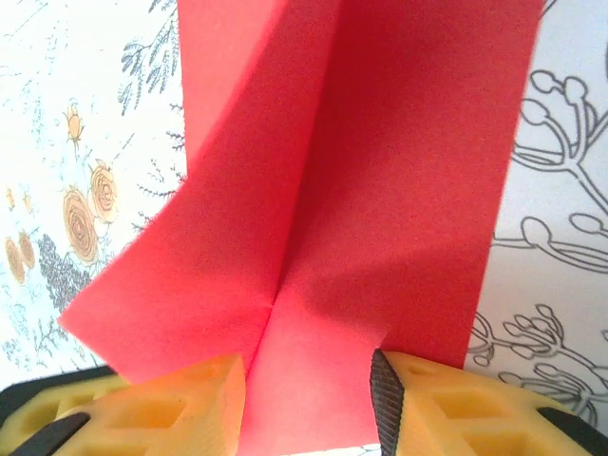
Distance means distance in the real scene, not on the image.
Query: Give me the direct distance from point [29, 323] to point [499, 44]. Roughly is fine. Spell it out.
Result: Fifteen inches.
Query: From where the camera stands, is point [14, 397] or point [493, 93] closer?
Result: Point [493, 93].
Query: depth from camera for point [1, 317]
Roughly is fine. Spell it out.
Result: Fourteen inches.
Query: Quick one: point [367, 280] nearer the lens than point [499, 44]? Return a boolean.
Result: False
